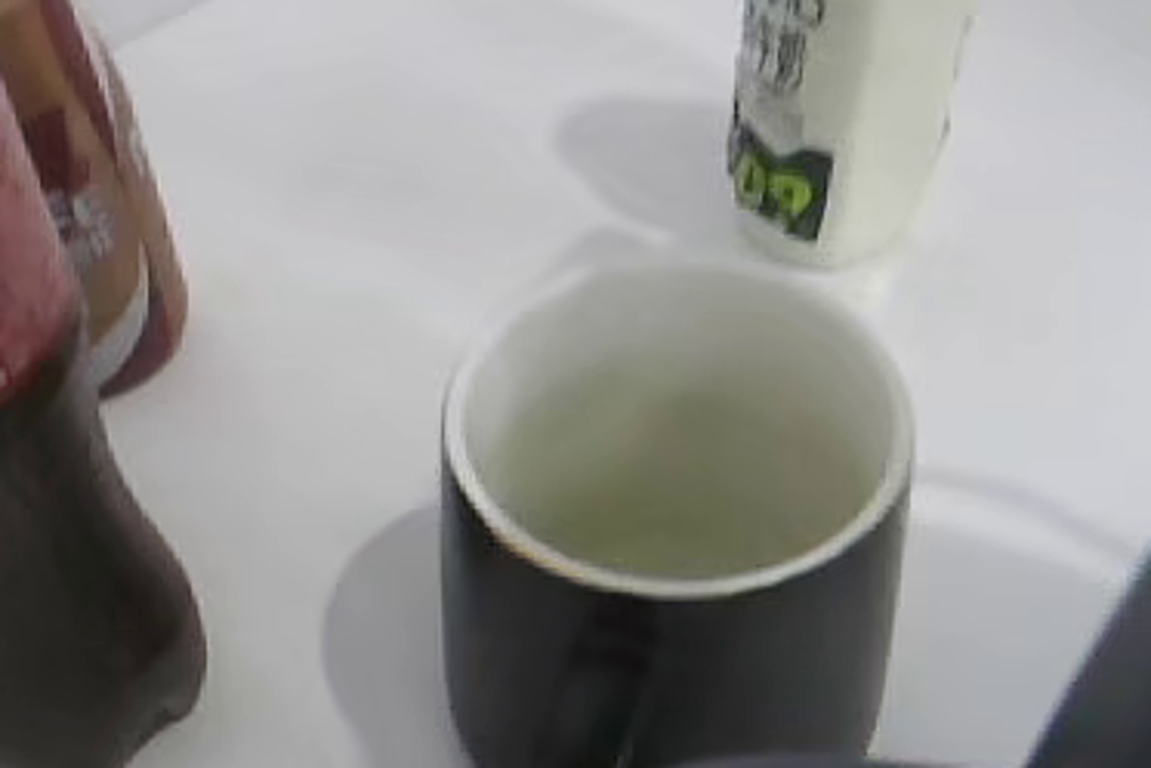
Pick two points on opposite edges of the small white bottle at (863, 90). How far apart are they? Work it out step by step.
Actual size ~ 5.3 cm
Edges: (736, 81), (951, 97)
Size in the image = sqrt((951 - 736)**2 + (97 - 81)**2) = 216 px
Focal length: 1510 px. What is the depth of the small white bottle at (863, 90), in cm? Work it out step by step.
Distance = focal length * actual size / size in the image = 1510 * 5.3 / 216 = 37.1 cm
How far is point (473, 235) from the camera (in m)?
0.424
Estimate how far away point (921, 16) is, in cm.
35.2
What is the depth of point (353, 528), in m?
0.362
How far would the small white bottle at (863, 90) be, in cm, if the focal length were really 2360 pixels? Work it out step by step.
Distance = focal length * actual size / size in the image = 2360 * 5.3 / 216 = 57.9 cm
